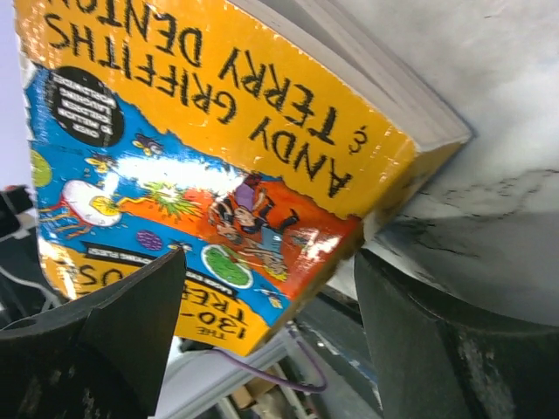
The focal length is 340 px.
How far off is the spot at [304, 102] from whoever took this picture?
around 9.2 cm
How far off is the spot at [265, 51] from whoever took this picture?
around 8.8 cm
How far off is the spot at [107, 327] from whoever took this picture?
around 8.3 cm
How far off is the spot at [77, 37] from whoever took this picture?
around 10.3 cm
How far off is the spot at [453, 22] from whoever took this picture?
around 7.2 cm
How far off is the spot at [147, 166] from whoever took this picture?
around 12.9 cm
